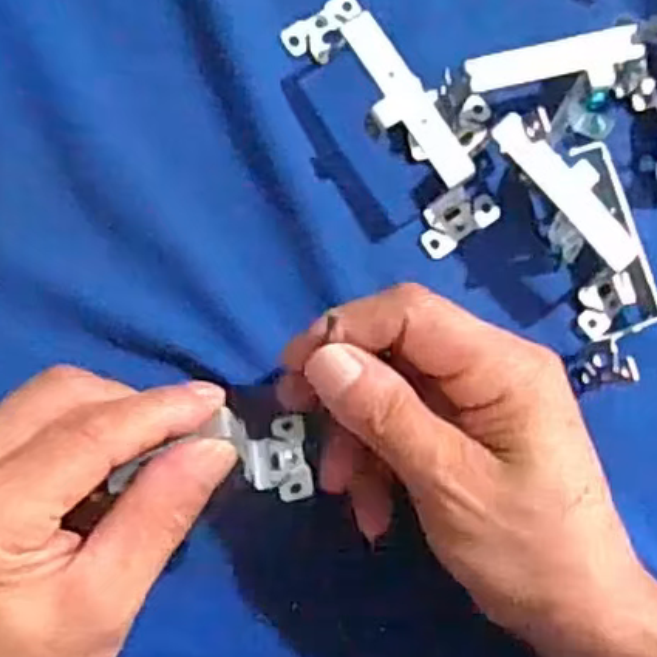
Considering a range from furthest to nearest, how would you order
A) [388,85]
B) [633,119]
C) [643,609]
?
1. [633,119]
2. [388,85]
3. [643,609]

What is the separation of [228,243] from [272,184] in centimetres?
2.8

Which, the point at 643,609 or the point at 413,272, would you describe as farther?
the point at 413,272

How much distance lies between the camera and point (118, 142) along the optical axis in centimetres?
34.4

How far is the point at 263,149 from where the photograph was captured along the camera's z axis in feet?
1.149

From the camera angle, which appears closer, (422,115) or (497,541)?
(497,541)

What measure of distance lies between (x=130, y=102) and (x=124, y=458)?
0.153 m

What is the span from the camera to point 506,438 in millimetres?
276

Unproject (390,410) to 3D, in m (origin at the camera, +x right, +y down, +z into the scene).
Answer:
(0.019, 0.026, 0.283)

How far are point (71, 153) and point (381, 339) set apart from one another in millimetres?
142

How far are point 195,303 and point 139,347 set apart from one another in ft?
0.087

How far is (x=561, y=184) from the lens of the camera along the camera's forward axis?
0.339m

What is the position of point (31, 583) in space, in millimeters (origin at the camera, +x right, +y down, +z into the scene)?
(-83, 71, 243)

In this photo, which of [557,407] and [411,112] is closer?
[557,407]

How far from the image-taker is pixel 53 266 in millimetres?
333

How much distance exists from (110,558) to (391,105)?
0.614ft

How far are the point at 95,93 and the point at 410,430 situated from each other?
176 millimetres

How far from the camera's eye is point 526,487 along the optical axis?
0.274m

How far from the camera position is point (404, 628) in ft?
1.113

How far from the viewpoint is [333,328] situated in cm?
28.7

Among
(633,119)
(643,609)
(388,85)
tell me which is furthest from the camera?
(633,119)

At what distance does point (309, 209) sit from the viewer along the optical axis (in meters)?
0.350

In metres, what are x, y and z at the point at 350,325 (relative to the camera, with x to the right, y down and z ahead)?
(0.007, -0.001, 0.287)
